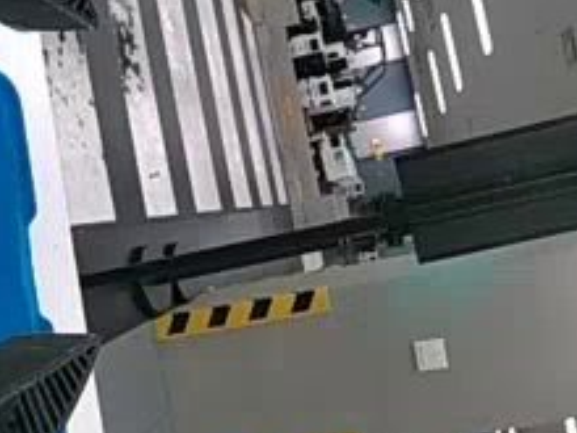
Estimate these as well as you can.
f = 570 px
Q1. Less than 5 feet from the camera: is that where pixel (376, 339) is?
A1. No

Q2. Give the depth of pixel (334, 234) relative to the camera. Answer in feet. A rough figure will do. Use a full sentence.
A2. The z-distance from the camera to pixel (334, 234) is 6 feet.

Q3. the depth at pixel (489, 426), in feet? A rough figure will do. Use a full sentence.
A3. From the lens, pixel (489, 426) is about 8 feet away.

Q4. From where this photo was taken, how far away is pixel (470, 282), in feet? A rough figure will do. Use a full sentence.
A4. Pixel (470, 282) is at a depth of 8 feet.

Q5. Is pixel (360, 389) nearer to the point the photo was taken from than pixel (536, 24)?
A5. Yes

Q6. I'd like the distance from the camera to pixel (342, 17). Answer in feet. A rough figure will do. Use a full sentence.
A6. By my estimate, pixel (342, 17) is 27 feet from the camera.

